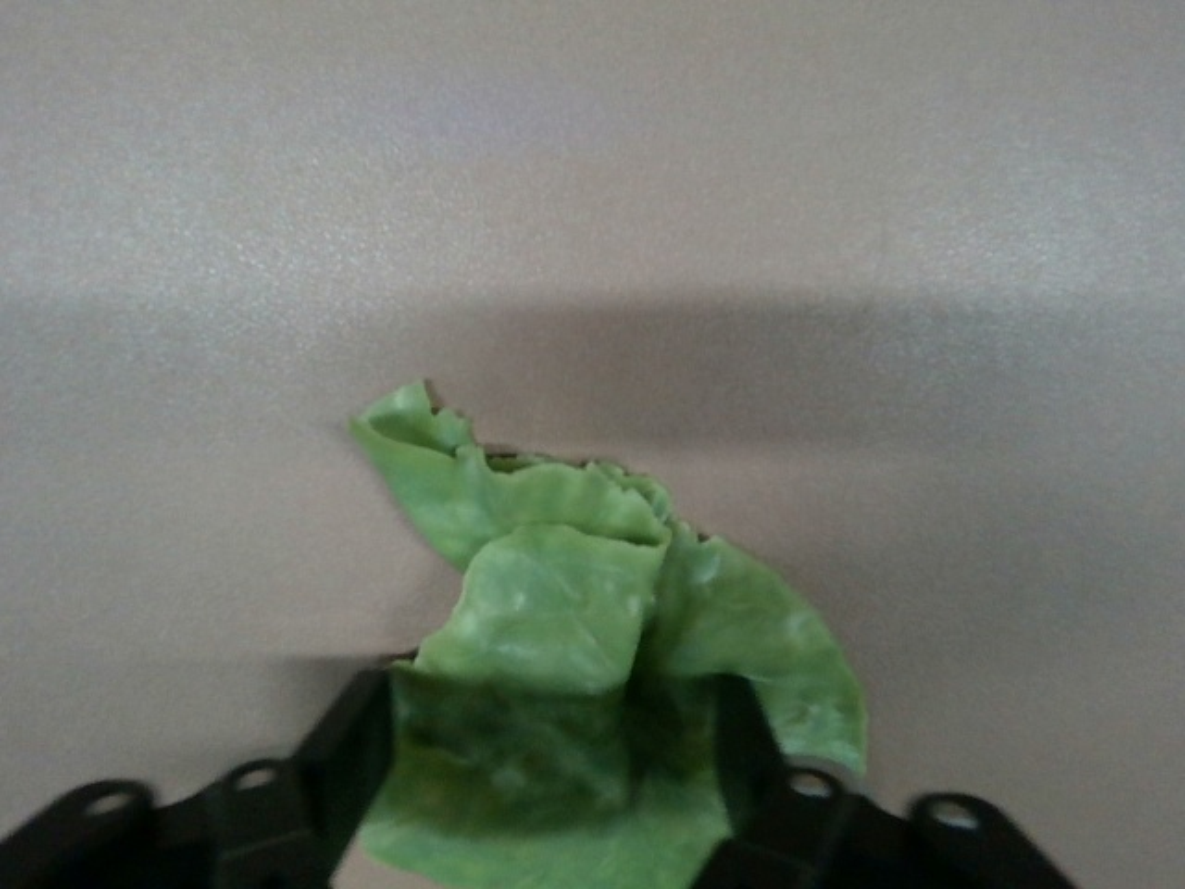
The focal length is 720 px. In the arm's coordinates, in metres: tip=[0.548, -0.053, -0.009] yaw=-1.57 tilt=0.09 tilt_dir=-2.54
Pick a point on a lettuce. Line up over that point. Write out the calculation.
Lettuce: at (552, 763)
Where the gripper would land: (553, 723)
Offset right in the image ≈ 0.000 m
Offset up in the image ≈ 0.005 m (measured in the arm's xy plane; from this camera angle, the point appears below the landing spot)
Image right, in the arm's axes = (cos(yaw), sin(yaw)) = (cos(-1.57), sin(-1.57)) = (0.001, -1.000)
Image up, in the arm's axes = (-sin(yaw), cos(yaw)) = (1.000, 0.001)
Move = offset right * image right + offset up * image up = 0.000 * (0.001, -1.000) + 0.005 * (1.000, 0.001) = (0.005, 0.000) m
Target = tip + move = (0.548, -0.053) + (0.005, 0.000) = (0.553, -0.053) m
Length of the move = sqrt(0.005^2 + 0.000^2) = 0.005 m
Lined up before moving (within 0.02 m)? 0.005 < 0.02, so yes
